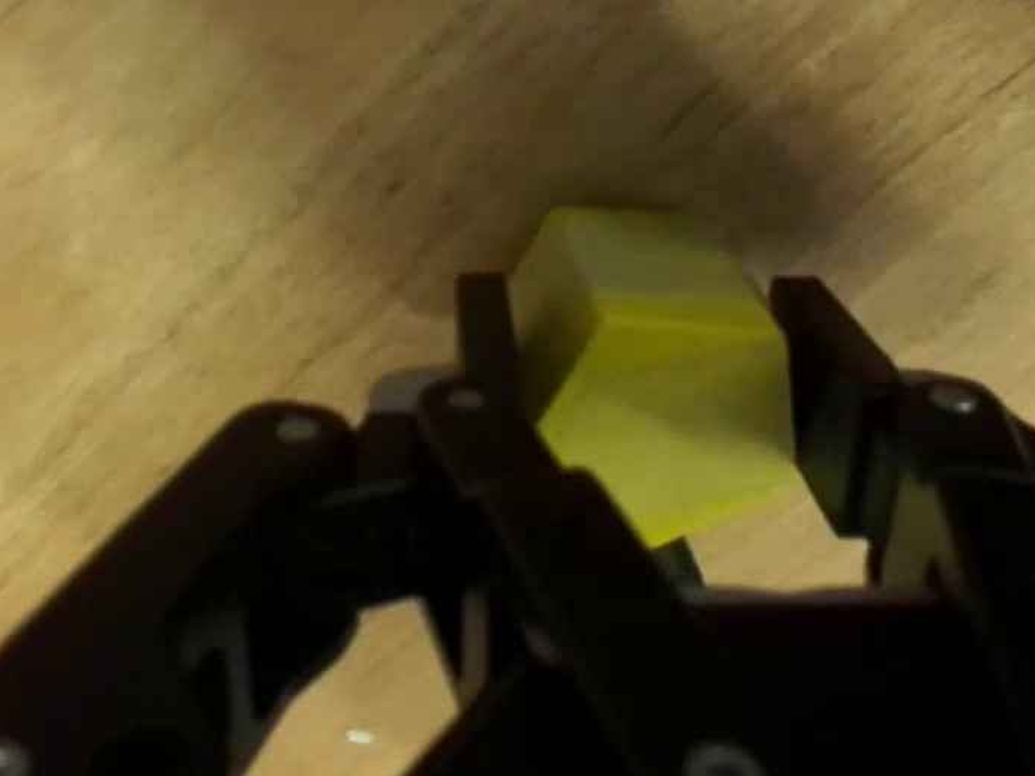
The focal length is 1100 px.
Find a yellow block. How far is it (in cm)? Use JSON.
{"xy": [651, 338], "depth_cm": 14.3}
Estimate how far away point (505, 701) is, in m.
0.08
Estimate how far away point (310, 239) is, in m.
0.18
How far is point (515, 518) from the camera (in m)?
0.10
